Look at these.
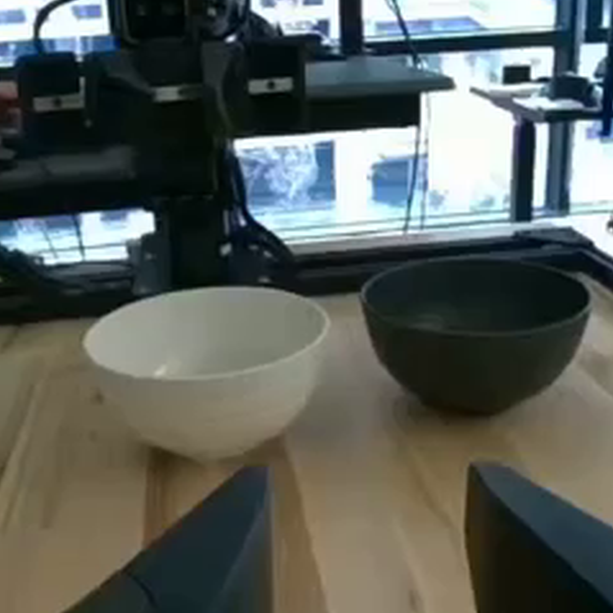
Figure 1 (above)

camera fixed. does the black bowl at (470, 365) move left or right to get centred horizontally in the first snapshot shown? Left.
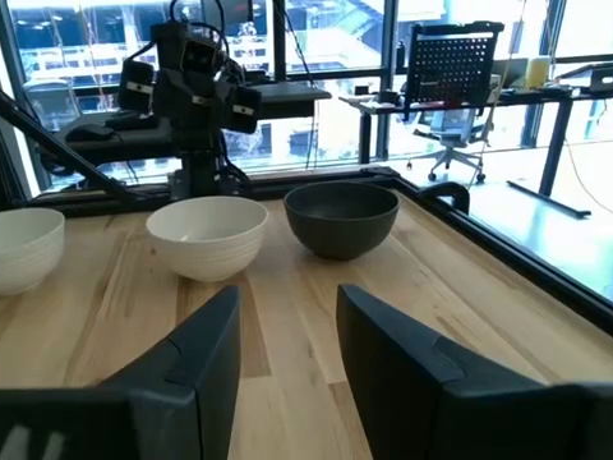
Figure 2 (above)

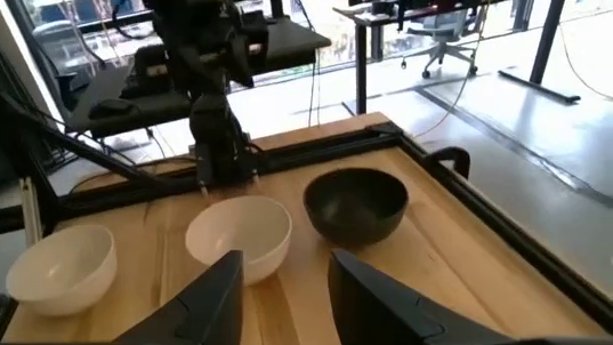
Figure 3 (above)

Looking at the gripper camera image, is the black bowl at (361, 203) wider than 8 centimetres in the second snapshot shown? Yes.
